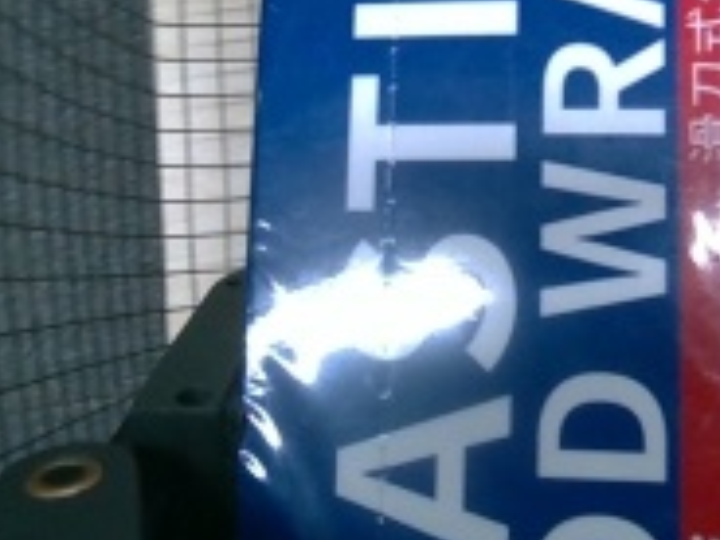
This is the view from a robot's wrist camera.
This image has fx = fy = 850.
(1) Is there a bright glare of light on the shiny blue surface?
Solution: Yes, there is a bright glare on the shiny blue surface.
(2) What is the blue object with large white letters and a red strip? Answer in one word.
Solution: Box
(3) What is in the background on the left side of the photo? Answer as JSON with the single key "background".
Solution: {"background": "wire mesh"}
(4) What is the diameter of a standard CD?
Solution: A standard CD is 12 centimetres in diameter.
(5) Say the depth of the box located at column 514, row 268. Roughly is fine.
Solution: 7 centimeters
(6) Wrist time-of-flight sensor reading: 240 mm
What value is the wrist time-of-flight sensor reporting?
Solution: The wrist time-of-flight sensor is reporting 240 mm.
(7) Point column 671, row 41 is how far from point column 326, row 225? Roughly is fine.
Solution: 3 centimeters
